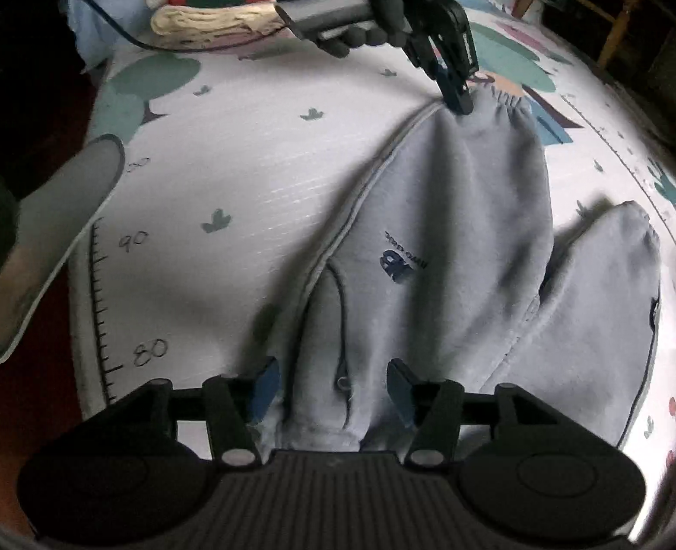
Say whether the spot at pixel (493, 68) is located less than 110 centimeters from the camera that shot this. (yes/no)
Yes.
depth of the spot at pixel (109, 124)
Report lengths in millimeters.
299 millimeters.
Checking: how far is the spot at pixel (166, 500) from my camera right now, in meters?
0.038 meters.
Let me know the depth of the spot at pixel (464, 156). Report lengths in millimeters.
269 millimeters.
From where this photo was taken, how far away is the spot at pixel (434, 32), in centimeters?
22.7 centimeters.
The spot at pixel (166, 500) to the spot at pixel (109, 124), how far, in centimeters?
43.5 centimeters.
